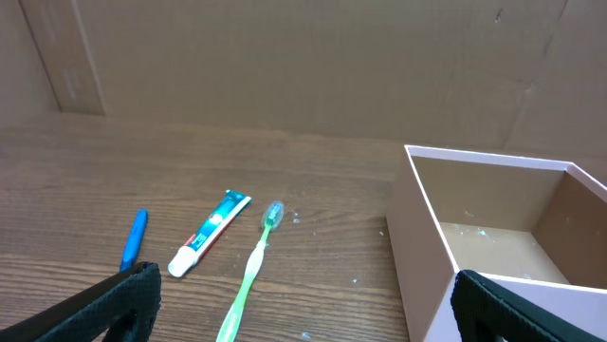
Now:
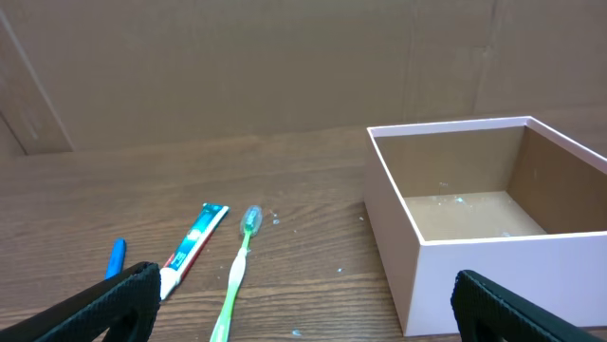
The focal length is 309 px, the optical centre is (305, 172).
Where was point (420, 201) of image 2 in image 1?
[444, 227]
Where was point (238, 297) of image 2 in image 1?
[252, 289]
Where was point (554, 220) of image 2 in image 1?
[579, 272]
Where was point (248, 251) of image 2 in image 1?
[266, 245]
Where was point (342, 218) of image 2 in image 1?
[362, 230]
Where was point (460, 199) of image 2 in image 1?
[483, 232]
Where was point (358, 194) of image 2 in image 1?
[380, 208]
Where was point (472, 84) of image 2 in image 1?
[509, 118]
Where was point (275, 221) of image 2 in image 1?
[295, 220]
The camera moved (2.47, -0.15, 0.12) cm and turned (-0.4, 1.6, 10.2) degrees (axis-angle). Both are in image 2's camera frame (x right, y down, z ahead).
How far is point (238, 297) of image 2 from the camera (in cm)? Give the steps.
Match in image 1: (252, 289)
Lens distortion: small
With the camera's turn undone = (252, 289) rotated by (0.4, -1.6, -10.2) degrees = (265, 295)
Disparity in x = 265 - 238 = 27 px
Pixels from centre = 265 - 305 = -40 px
Depth = (focal length × move right - pixels from centre × move ahead) / disparity = (309 × 2.47 - (-40) × 0.12) / 27 = (763.23 - (-4.8)) / 27 = 768.03 / 27 = 28.4 cm
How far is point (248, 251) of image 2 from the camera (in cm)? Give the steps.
Match in image 1: (266, 245)
Lens distortion: small
With the camera's turn undone = (266, 245) rotated by (0.4, -1.6, -10.2) degrees = (271, 249)
Disparity in x = 271 - 248 = 23 px
Pixels from centre = 271 - 305 = -34 px
Depth = (focal length × move right - pixels from centre × move ahead) / disparity = (309 × 2.47 - (-34) × 0.12) / 23 = (763.23 - (-4.08)) / 23 = 767.31 / 23 = 33.4 cm
